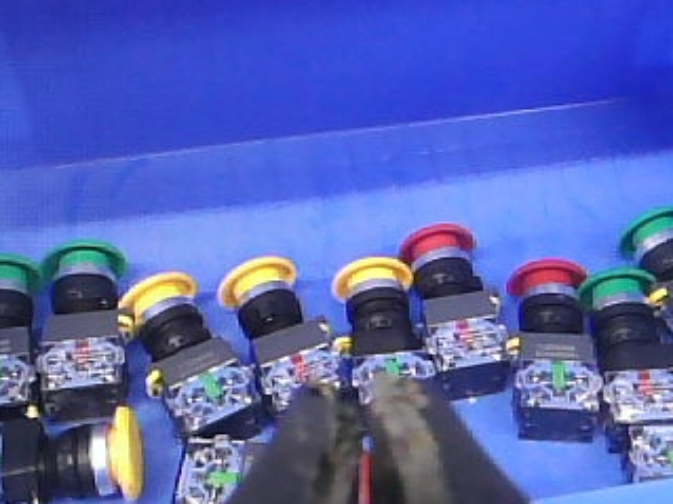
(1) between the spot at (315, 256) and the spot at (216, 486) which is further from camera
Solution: the spot at (315, 256)
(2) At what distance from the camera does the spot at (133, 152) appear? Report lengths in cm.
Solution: 55.3 cm
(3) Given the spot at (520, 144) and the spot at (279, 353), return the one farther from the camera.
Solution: the spot at (520, 144)
